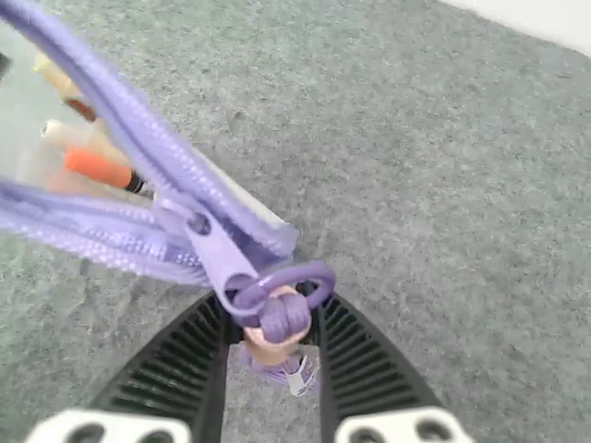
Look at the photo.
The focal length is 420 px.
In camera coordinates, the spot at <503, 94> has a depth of 37.2 cm.
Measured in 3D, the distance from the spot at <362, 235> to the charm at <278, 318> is 19.7 cm.
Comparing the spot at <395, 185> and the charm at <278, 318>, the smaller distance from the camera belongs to the charm at <278, 318>.
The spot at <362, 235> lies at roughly 29.7 cm from the camera.
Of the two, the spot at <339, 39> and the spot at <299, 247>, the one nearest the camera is the spot at <299, 247>.
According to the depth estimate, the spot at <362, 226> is 30.0 cm from the camera.
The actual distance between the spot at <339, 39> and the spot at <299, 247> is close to 20.7 cm.
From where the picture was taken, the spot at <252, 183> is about 30.5 cm away.
